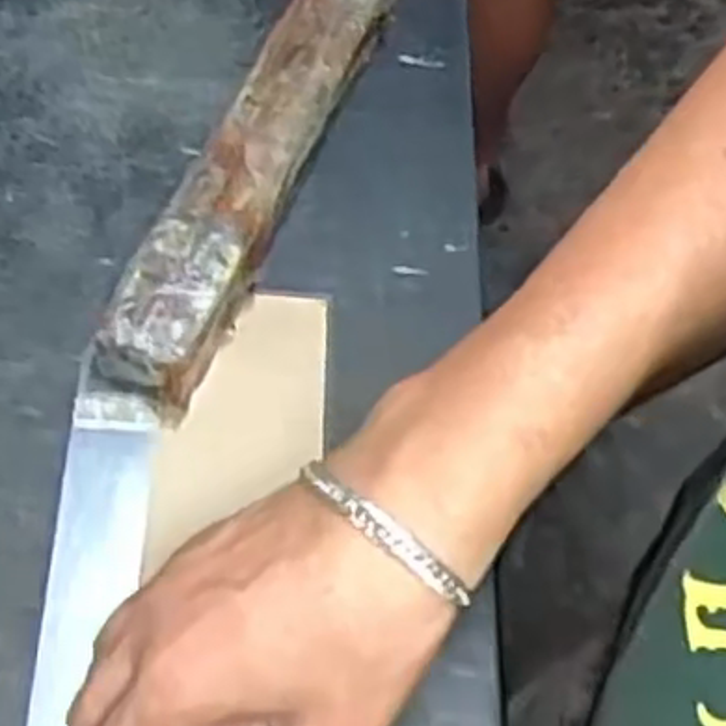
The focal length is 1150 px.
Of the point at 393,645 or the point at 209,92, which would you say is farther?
the point at 209,92

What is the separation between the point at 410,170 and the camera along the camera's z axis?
525mm

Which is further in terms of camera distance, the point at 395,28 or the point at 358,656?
the point at 395,28

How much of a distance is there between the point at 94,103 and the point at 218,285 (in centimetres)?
14.4

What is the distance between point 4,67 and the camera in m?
0.529

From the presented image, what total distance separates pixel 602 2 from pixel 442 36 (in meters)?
1.442

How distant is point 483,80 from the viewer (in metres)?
1.676

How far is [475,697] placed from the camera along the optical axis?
408 mm

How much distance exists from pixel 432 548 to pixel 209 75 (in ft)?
1.021

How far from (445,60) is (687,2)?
61.23 inches

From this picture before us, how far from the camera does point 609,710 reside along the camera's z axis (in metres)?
0.288

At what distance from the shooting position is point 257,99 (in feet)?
1.611

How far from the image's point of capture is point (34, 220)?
1.614 ft

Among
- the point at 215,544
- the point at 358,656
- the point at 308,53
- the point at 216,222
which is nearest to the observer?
the point at 358,656

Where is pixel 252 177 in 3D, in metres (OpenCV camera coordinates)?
(-0.046, -0.077, 0.472)

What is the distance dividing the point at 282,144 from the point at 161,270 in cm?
8.2

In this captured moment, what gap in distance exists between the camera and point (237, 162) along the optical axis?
1.549 ft

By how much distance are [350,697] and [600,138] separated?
1561 mm

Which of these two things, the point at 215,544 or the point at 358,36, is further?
the point at 358,36

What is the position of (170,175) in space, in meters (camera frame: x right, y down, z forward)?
(-0.085, -0.083, 0.506)

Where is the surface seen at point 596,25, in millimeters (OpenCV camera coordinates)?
(383, -554, 1862)

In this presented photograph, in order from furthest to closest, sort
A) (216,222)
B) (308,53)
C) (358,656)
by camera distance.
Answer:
(308,53), (216,222), (358,656)

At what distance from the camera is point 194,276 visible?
1.451 ft
